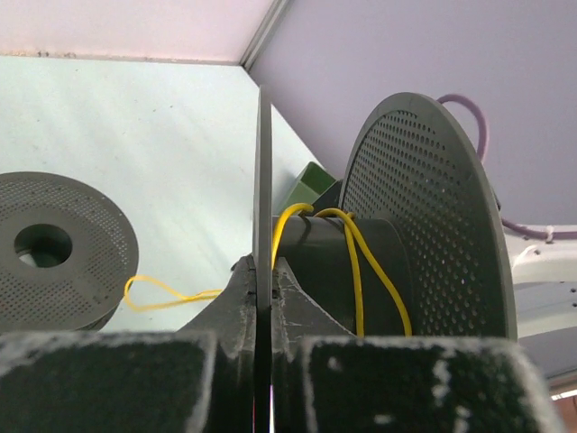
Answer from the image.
is pixel column 543, row 115 more distant from the lens than pixel column 461, row 156
yes

is pixel column 248, row 57 more distant from the lens than pixel column 375, row 201
yes

is pixel column 423, row 268 more distant from the lens than pixel column 368, row 173
no

At what distance from the camera does pixel column 339, row 125 appear? Give it in cm.
The camera is 95.1 centimetres from pixel column 339, row 125.

